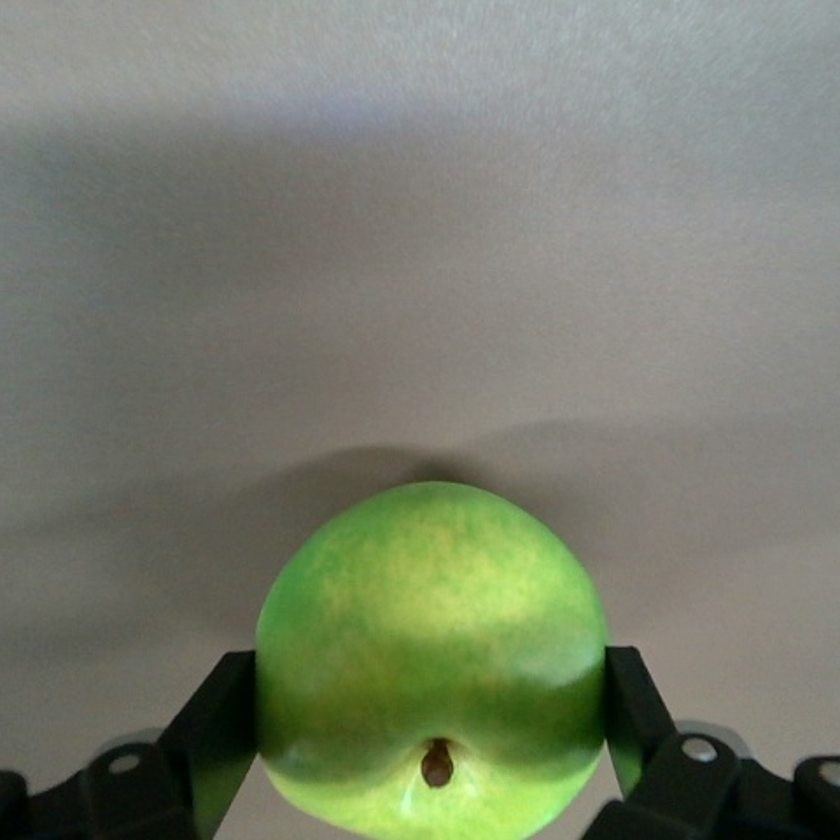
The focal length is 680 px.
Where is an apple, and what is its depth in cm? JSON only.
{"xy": [431, 637], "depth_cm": 13.0}
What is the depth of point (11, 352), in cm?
16.8
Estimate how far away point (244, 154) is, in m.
0.153
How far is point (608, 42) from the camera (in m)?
0.150
